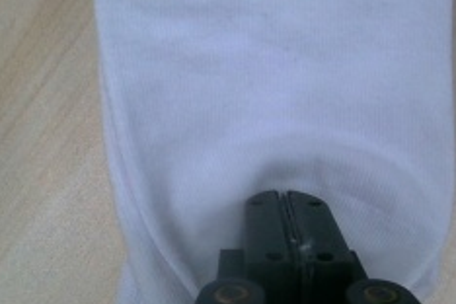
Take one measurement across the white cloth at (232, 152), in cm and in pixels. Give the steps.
True size ≈ 9.3 cm
Opposite edges: (108, 154), (452, 150)
Size in pixels = √((452 − 108)² + (154 − 150)²) = 344 px
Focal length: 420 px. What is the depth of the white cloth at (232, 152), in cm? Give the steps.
Depth = focal length × true size ÷ size in pixels = 420 × 9.3 ÷ 344 = 11.4 cm
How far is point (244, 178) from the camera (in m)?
0.107
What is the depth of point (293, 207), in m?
0.089
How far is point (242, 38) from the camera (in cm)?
11.0
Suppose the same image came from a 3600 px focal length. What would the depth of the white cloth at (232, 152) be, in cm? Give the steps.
Depth = focal length × true size ÷ size in pixels = 3600 × 9.3 ÷ 344 = 97.3 cm
